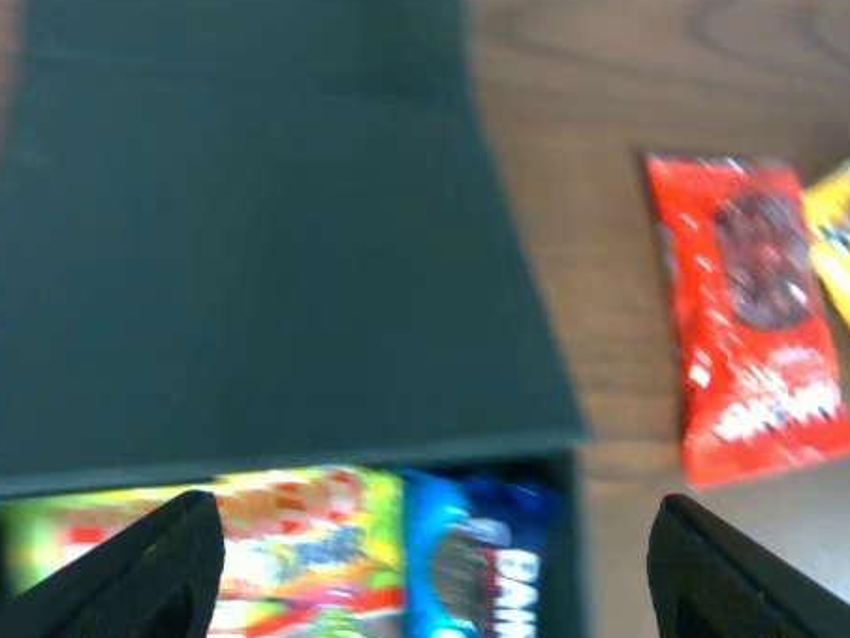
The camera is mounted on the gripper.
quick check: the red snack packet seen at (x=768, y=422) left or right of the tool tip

right

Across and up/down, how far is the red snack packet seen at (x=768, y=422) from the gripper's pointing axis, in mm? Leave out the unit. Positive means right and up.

[178, -122]

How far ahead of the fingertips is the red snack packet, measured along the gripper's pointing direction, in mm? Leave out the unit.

192

